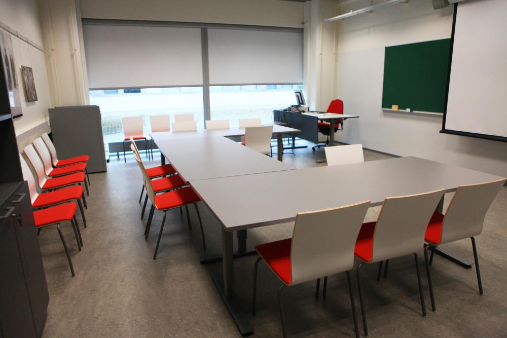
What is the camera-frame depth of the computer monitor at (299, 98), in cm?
755.1
